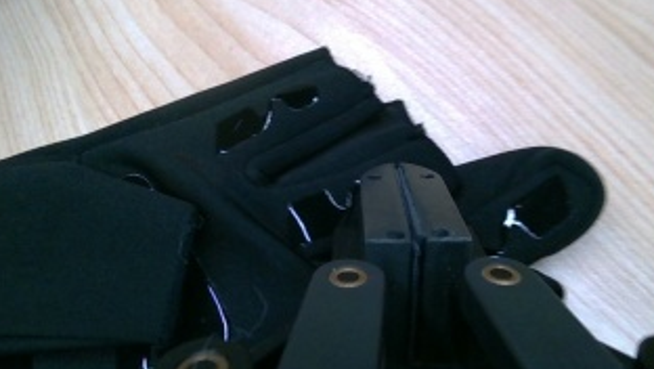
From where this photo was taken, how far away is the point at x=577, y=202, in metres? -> I'd estimate 0.115 metres.
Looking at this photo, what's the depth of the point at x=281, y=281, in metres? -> Around 0.095 metres.
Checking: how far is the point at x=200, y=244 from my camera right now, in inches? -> Approximately 3.8 inches.
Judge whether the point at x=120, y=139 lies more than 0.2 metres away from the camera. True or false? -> false
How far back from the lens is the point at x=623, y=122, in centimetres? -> 13.1 centimetres or so.
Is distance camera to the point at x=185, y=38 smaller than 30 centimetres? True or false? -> true
